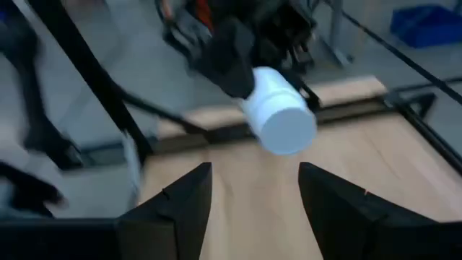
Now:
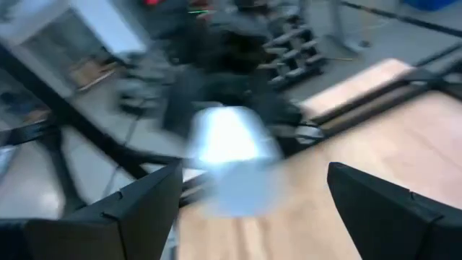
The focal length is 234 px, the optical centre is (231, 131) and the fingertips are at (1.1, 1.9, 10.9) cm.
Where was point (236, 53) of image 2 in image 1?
[277, 26]
